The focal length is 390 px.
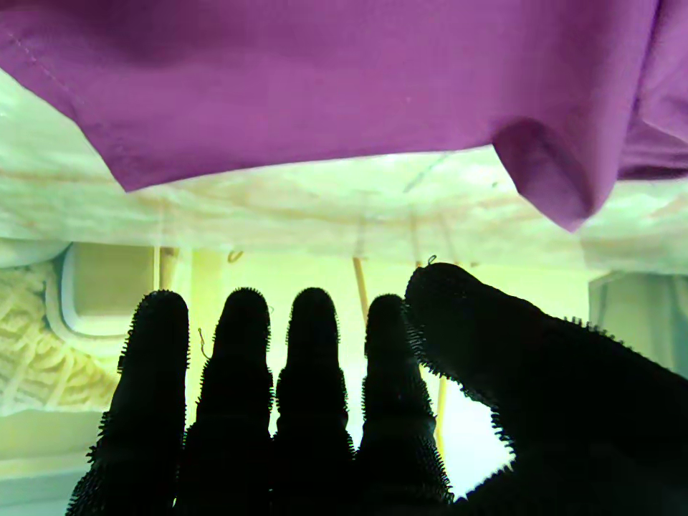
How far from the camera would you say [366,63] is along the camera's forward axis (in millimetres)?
157

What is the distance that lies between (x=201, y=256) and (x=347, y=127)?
35.0 cm

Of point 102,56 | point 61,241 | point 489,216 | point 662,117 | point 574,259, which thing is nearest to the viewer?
point 102,56

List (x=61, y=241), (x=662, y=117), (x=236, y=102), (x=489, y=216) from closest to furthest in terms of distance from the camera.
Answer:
(x=236, y=102)
(x=662, y=117)
(x=489, y=216)
(x=61, y=241)

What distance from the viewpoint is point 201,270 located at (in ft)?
1.603

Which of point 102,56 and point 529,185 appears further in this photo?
point 529,185

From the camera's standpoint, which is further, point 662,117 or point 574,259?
point 574,259

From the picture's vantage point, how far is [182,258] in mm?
478

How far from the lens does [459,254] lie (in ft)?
1.655

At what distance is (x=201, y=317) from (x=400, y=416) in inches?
16.95

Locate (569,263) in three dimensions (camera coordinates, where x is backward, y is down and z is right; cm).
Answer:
(-59.8, 0.8, 32.4)

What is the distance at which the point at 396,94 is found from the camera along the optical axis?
178 mm

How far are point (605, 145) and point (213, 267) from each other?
16.55 inches

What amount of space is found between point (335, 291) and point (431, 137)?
0.356 metres

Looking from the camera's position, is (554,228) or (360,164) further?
(554,228)

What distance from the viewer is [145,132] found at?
19.4 cm

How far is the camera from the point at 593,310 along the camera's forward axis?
0.668 meters

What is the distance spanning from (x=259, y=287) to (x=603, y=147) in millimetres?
399

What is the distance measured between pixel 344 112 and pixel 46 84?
0.130 meters

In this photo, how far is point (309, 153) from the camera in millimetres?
226

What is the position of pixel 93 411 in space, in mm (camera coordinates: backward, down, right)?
(-388, 162, -265)

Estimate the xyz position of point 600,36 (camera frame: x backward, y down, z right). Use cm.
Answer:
(-14.9, -7.9, 9.2)

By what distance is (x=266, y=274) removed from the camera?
518 millimetres
